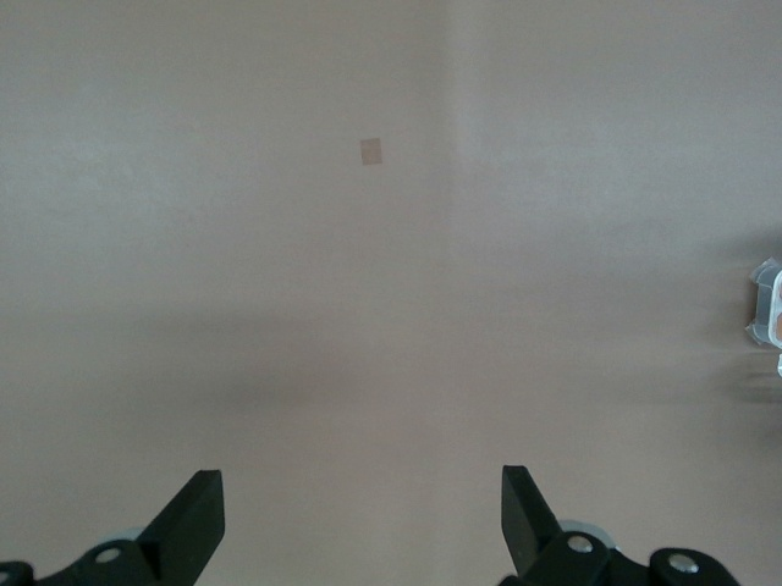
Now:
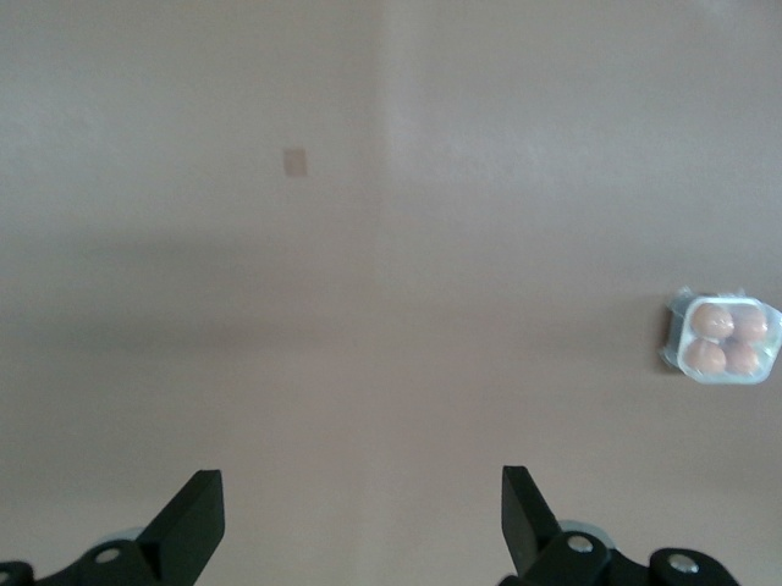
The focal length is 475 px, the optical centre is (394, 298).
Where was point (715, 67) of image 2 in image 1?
out of view
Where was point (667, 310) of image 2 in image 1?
[751, 283]
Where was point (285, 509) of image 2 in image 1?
[363, 492]
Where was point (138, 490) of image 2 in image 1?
[226, 469]
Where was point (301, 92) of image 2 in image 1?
[375, 86]
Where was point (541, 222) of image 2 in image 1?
[610, 197]
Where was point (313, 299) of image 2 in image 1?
[389, 280]
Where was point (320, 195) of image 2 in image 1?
[394, 180]
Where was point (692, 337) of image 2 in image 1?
[780, 307]
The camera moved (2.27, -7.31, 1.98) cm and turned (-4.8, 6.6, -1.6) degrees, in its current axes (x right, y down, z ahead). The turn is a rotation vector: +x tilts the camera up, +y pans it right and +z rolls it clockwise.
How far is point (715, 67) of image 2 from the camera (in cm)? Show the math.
Match in image 1: out of view, so can't triangulate
Depth by eye ≈ 53.7 cm
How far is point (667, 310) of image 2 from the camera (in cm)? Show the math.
Match in image 1: (751, 283)
Lens distortion: small
Corrected for the turn = (751, 283) rotated by (4.8, -6.6, 1.6) degrees = (674, 254)
Disparity in y = 254 - 310 = -56 px
Pixels from centre = 254 - 298 = -44 px
Depth = (focal length * move down - pixels from centre * move ahead) / disparity = (475 * (-7.31) - (-44) * 1.98) / (-56) = (-3472.25 - (-87.12)) / (-56) = -3385.13 / (-56) = 60.4 cm
